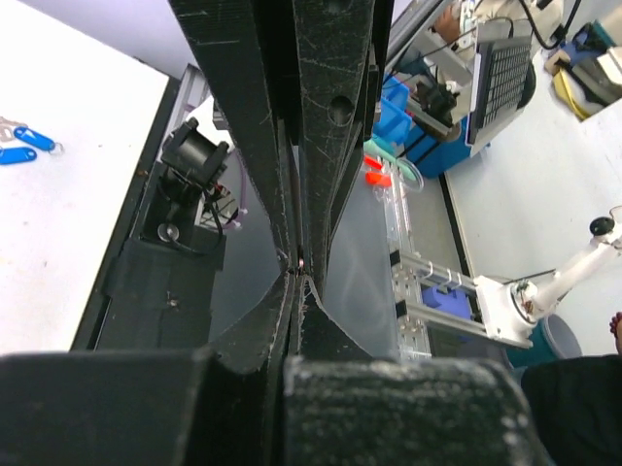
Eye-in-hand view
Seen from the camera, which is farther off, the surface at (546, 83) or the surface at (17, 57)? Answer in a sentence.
Of the surface at (546, 83) and the surface at (17, 57), the camera is farther from the surface at (546, 83).
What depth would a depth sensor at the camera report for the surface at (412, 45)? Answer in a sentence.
The surface at (412, 45) sits 69.7 cm from the camera.
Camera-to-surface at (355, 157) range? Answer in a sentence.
The surface at (355, 157) lies at roughly 17.8 cm from the camera.
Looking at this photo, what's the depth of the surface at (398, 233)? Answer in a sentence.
The z-distance from the camera to the surface at (398, 233) is 88.1 cm.
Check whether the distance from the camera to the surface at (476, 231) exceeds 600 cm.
No.
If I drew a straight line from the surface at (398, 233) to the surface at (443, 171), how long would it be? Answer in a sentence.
The distance from the surface at (398, 233) to the surface at (443, 171) is 199.2 cm.
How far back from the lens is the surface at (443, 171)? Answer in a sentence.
The camera sees the surface at (443, 171) at a depth of 267.4 cm.
